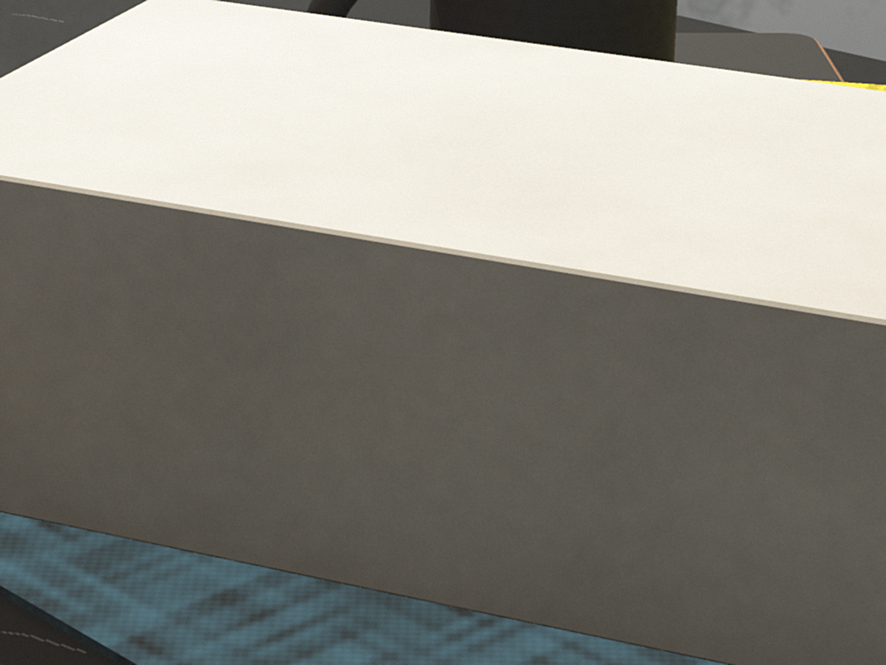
1. Along the viewing direction, how far away is the surface at 8,514? (Unit: centimetres)
Close to 62.0 cm.
2. which of the surface at 23,326 and the surface at 358,9 does the camera see from farther away
The surface at 358,9, I'd say.
3. More than 42 cm between the camera and the surface at 741,65? Reply YES or NO.
YES.
